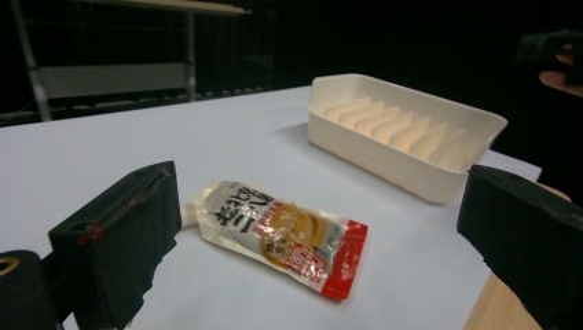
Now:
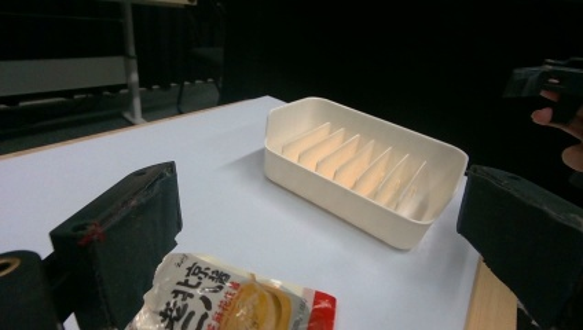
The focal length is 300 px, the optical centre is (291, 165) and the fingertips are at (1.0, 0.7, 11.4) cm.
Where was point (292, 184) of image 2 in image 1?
[332, 146]
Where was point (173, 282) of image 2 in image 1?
[227, 196]
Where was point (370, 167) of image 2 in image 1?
[407, 126]
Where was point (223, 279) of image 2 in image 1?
[268, 199]
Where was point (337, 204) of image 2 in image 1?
[373, 160]
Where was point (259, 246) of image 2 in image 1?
[300, 187]
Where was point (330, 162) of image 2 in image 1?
[369, 122]
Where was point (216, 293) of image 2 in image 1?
[262, 206]
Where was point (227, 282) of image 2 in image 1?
[271, 201]
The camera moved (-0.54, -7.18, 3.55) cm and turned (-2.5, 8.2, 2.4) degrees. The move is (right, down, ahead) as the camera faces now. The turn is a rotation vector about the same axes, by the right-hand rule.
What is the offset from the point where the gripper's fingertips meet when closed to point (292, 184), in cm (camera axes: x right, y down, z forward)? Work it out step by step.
Same point in image 1: (332, 146)
Lens distortion: small
Without the rotation = (332, 146) rotated by (2.5, -8.2, -2.4) degrees = (288, 132)
Parallax in y = 132 - 184 = -52 px
Pixels from centre = 132 - 165 = -33 px
Depth = (focal length · move down - pixels from centre · move ahead) / parallax = (300 · (-7.18) - (-33) · 3.55) / (-52) = (-2154 - (-117.15)) / (-52) = -2036.85 / (-52) = 39.2 cm
Right of the camera = (x - centre x) · depth / focal length = (292 - 291) · 39.2 / 300 = 0.1 cm
Down from the camera = (y - centre y) · depth / focal length = (184 - 165) · 39.2 / 300 = 2.5 cm
Offset = (right, down, depth) - fingertips = (0.1, 2.5, 39.2) - (1.0, 0.7, 11.4) = (-0.9, 1.8, 27.8) cm
Between the fingers? no
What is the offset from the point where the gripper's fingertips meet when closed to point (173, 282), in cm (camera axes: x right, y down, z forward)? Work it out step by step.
Same point in image 1: (227, 196)
Lens distortion: small
Without the rotation = (227, 196) rotated by (2.5, -8.2, -2.4) degrees = (182, 187)
Parallax in y = 187 - 282 = -95 px
Pixels from centre = 187 - 165 = 22 px
Depth = (focal length · move down - pixels from centre · move ahead) / parallax = (300 · (-7.18) - 22 · 3.55) / (-95) = (-2154 - 78.1) / (-95) = -2232.1 / (-95) = 23.5 cm
Right of the camera ≈ -9.4 cm
Down from the camera ≈ 9.3 cm
Offset = (right, down, depth) - fingertips = (-9.4, 9.3, 23.5) - (1.0, 0.7, 11.4) = (-10.4, 8.6, 12.1) cm
Between the fingers? no
